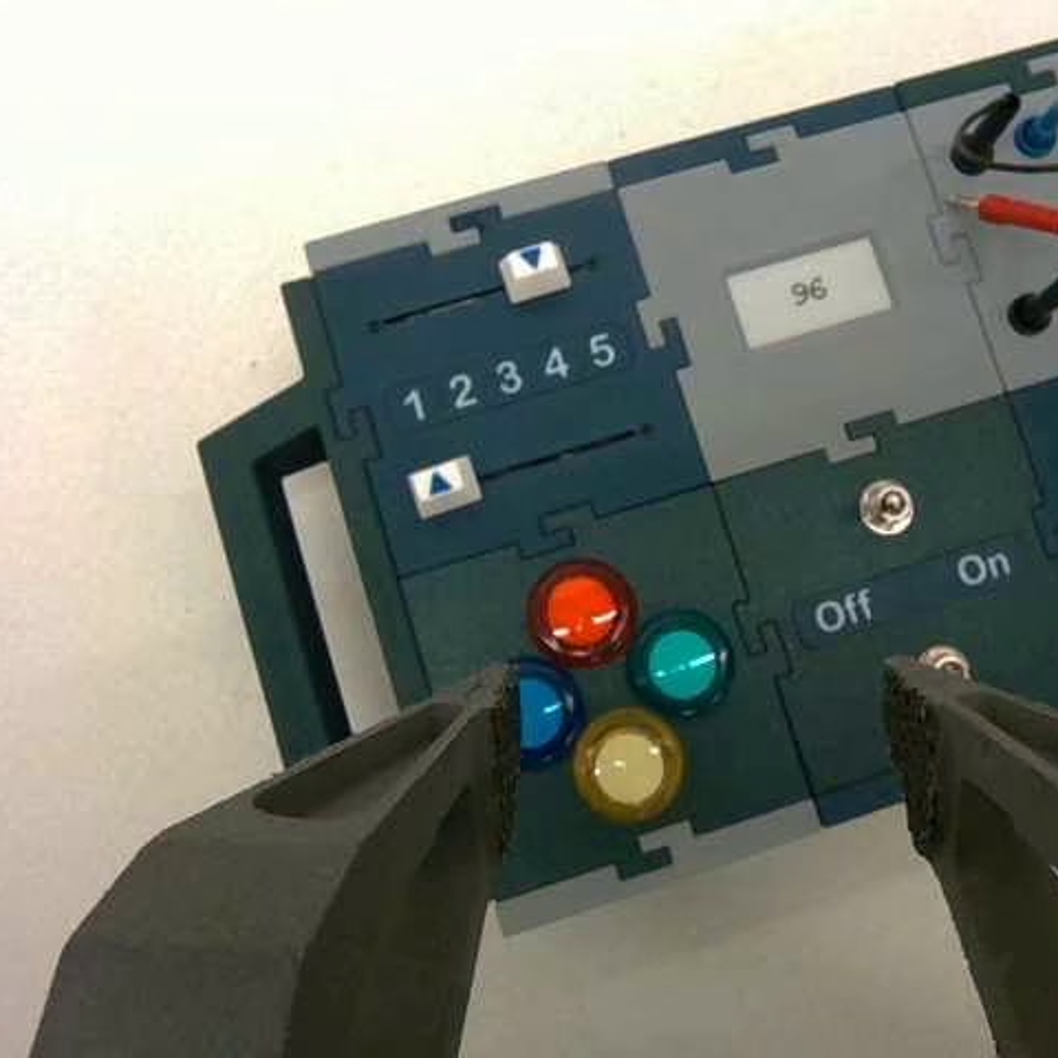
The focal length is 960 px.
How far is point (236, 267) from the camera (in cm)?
38.6
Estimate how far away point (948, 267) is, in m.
0.309
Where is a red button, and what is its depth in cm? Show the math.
Position in the image: (583, 605)
Edges: (527, 613), (633, 613)
Apparent size = 633 - 527 = 106 px
Real size ~ 3.1 cm
Distance from the camera = focal length * real size / apparent size = 960 * 3.1 / 106 = 28.1 cm
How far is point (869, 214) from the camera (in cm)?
31.0
